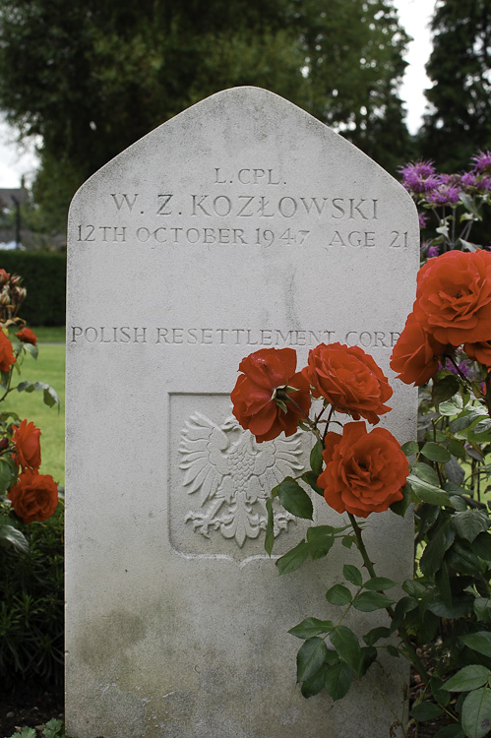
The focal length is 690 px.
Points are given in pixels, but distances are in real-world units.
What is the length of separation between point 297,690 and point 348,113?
23.7 metres

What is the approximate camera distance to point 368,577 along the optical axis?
7.98ft

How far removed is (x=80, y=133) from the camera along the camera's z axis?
17891 mm

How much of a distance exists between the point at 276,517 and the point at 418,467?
713 millimetres

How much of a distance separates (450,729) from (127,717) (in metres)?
1.18

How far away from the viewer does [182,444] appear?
2.47 metres

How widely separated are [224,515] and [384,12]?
78.9 feet

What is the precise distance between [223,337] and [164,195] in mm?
542

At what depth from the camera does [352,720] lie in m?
2.45

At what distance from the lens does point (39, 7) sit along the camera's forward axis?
1653 cm

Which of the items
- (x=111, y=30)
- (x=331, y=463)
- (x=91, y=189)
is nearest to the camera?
(x=331, y=463)

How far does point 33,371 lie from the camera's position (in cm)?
1077

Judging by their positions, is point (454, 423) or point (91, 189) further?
point (91, 189)

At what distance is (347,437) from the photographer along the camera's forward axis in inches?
70.9

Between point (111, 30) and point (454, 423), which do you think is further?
point (111, 30)

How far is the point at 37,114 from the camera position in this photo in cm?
1819

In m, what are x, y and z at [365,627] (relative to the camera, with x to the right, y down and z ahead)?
(0.43, 0.92, 2.45)

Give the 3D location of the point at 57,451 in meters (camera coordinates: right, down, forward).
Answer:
(-1.68, 0.73, 6.15)

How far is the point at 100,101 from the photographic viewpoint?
17641 millimetres

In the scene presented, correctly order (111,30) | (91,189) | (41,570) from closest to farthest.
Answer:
(91,189), (41,570), (111,30)

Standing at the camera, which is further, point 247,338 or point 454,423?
point 247,338

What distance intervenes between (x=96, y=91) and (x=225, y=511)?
16900 millimetres

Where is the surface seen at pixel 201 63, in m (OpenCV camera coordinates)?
(-1.08, -7.43, 16.75)
